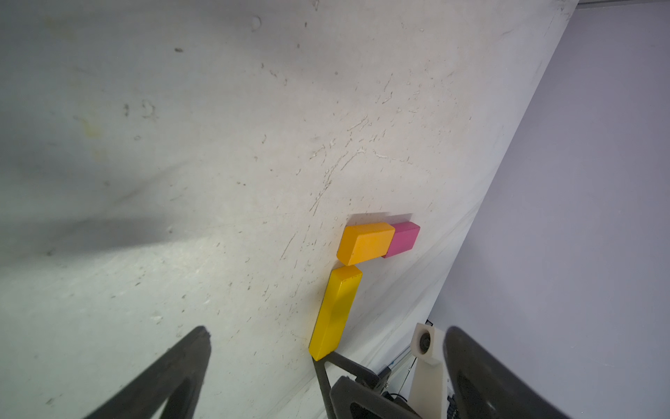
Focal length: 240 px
Q: How far off are the gripper fingertips from the yellow block near <345, 277>? Reply in plain English.
A: Straight-line range from the fingertips to the yellow block near <345, 277>: 114 millimetres.
Q: What is the depth gap between the gripper fingertips and the magenta block near <406, 234>, along the approach direction only? Answer in a sentence.
A: The approach depth from the fingertips to the magenta block near <406, 234> is about 152 millimetres.
Q: Could you tell me how far to the left or right the magenta block near <406, 234> is from the fingers? Answer in a sentence.
A: The lateral offset of the magenta block near <406, 234> from the gripper fingertips is 83 millimetres to the right.
